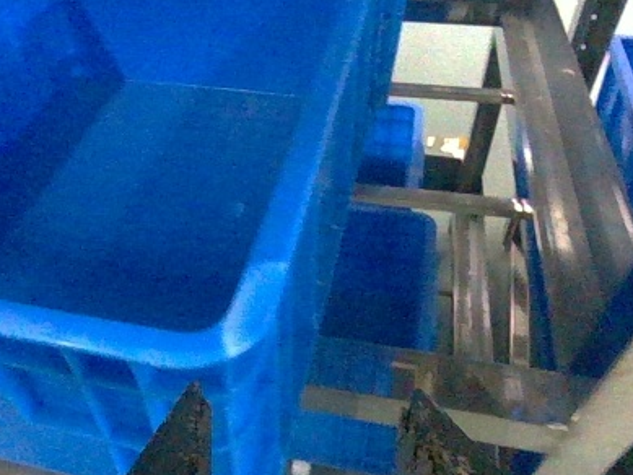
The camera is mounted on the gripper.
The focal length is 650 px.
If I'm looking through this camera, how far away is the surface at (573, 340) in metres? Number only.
0.446
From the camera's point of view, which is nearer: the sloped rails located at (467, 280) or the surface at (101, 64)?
surface at (101, 64)
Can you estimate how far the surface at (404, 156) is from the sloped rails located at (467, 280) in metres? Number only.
0.232
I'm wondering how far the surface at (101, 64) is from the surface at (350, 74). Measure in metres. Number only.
0.366
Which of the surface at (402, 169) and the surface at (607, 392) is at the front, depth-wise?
surface at (607, 392)
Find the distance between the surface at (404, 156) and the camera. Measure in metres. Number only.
1.127
